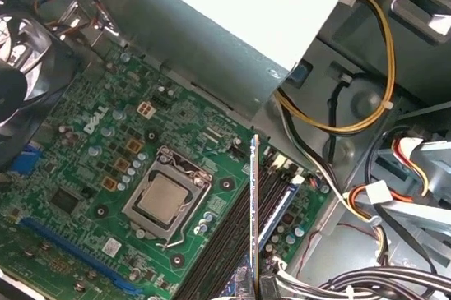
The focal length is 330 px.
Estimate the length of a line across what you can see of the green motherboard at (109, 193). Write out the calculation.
Actual size ≈ 18.0 cm
Opposite edges: (43, 294), (180, 86)
Size in the image = √((180 - 43)² + (294 - 86)²) = 249 px
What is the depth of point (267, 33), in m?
0.141
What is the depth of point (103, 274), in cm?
25.5
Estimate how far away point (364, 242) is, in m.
0.299
